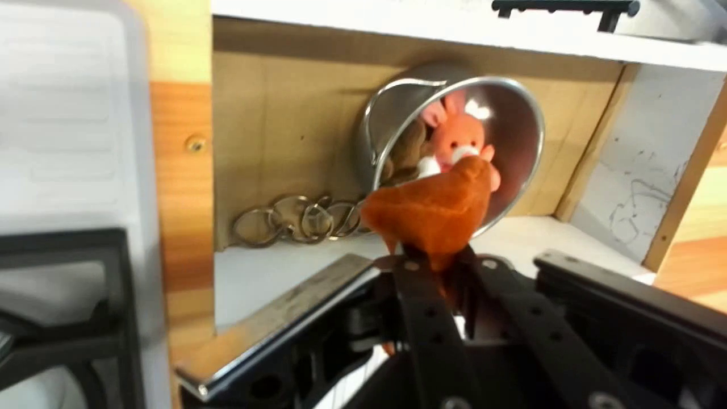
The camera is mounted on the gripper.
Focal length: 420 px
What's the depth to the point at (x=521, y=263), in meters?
0.338 meters

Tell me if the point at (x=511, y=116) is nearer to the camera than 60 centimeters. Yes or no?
yes

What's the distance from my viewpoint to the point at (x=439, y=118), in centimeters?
27.6 centimeters

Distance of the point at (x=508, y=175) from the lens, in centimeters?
29.1 centimeters

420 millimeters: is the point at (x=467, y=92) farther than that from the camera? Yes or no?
no

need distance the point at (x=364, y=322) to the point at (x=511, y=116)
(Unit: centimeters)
20.1 centimeters

